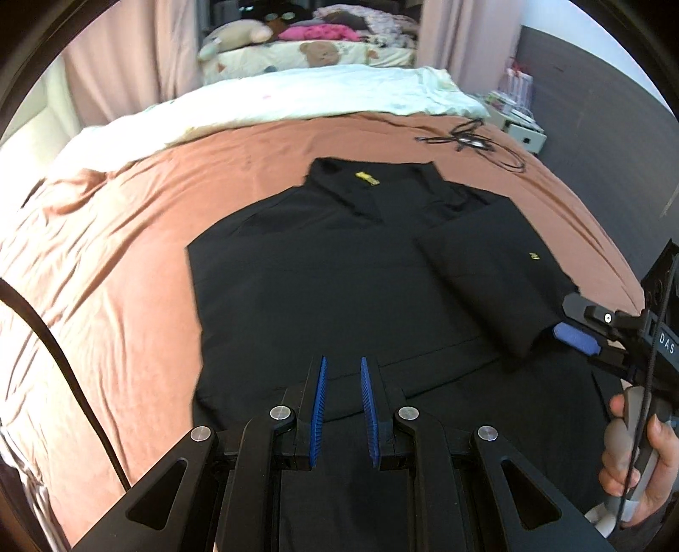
What's the distance to the point at [273, 335] from the camera position in cm? Answer: 24.1
How do the point at [348, 83] and the point at [561, 256] compare, which is closer to the camera? Answer: point at [561, 256]
When you look at this photo, can you tell me which of the two, the point at [512, 307] or the point at [229, 103], is positioned farther away from the camera that took it? Answer: point at [229, 103]
Compare the depth of the point at [273, 125] and the point at [519, 132]. Which is farther? Answer: point at [519, 132]
how far away is the point at [229, 103] from the point at [273, 335]
Give it in cm. Answer: 73.2
